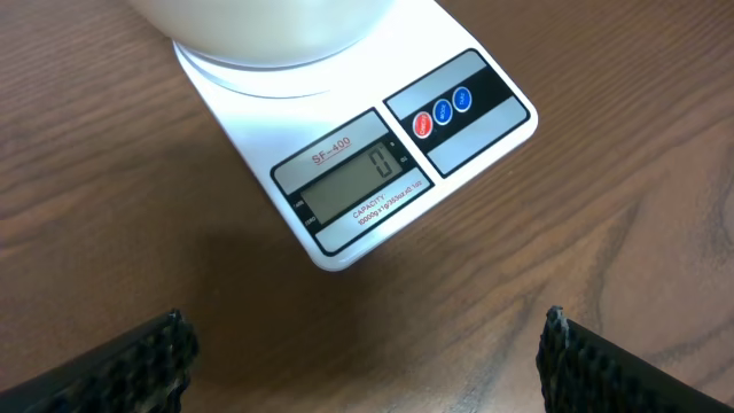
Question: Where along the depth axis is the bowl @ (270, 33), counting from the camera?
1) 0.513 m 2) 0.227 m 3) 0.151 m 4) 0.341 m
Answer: 3

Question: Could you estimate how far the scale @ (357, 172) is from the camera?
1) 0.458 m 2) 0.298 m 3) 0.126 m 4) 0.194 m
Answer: 4

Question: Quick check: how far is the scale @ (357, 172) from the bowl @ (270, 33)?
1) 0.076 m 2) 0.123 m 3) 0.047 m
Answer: 1

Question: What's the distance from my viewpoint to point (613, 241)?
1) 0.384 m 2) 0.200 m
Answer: 2

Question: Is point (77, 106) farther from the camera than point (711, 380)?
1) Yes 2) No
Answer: 1

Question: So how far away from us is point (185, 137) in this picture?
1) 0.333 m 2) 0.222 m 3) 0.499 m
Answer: 2

